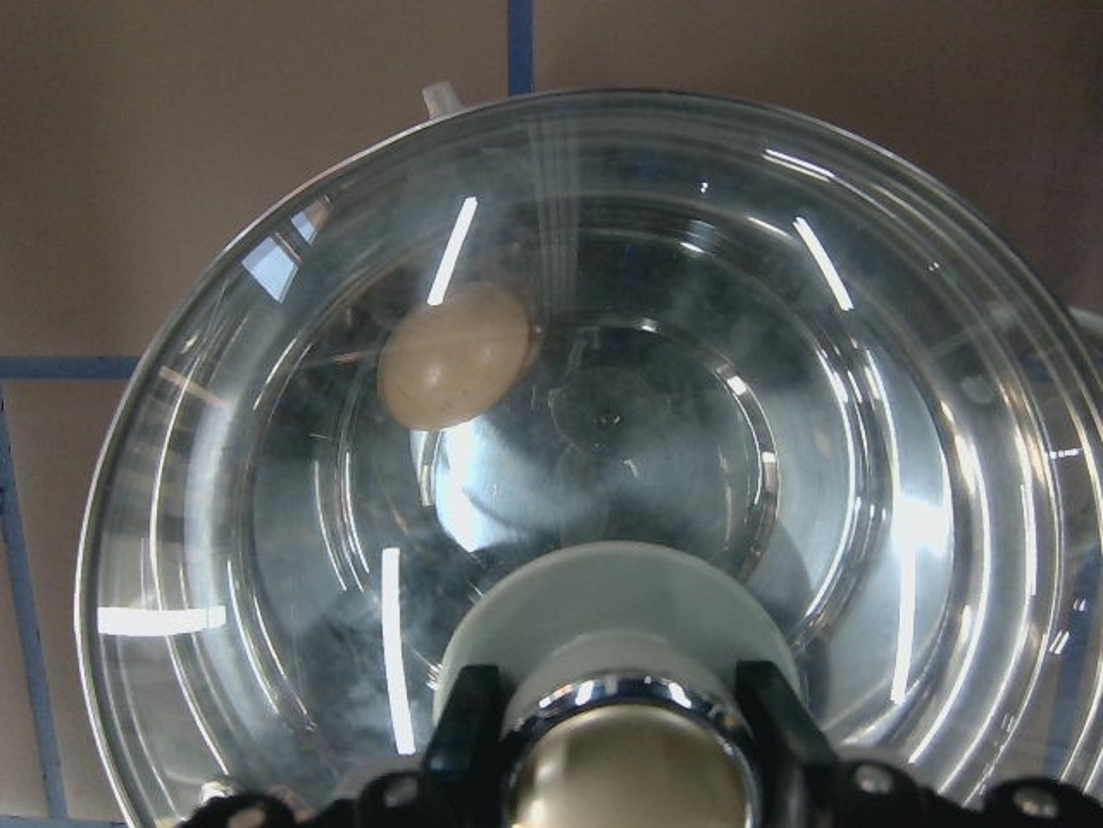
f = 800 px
<question>If the camera image were flipped horizontally, on which side of the lid would the egg at (454, 357) appear, left or right?</question>
<answer>right</answer>
<question>If a caption for this image read 'the egg at (454, 357) is on the right, the lid is on the left', would the caption contain an error?</question>
<answer>yes</answer>
